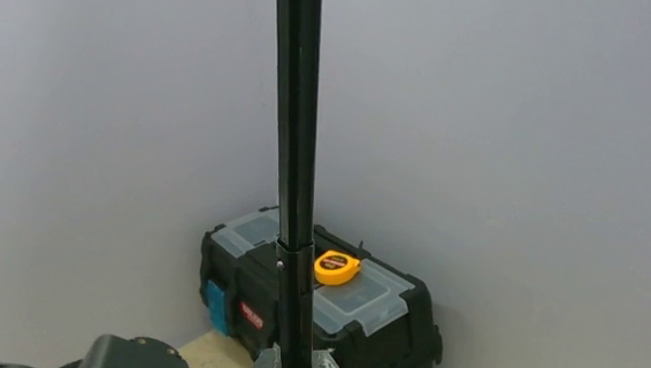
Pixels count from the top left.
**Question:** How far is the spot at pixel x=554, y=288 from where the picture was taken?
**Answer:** 58.3 cm

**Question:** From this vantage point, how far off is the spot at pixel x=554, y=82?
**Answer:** 52.6 cm

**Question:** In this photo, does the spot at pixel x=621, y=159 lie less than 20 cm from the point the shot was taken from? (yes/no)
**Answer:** no

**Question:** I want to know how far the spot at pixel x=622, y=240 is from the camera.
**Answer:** 51.1 cm

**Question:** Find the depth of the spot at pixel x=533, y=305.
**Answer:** 61.0 cm

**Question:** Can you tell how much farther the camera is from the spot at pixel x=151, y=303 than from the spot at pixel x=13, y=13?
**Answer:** 22.0 cm

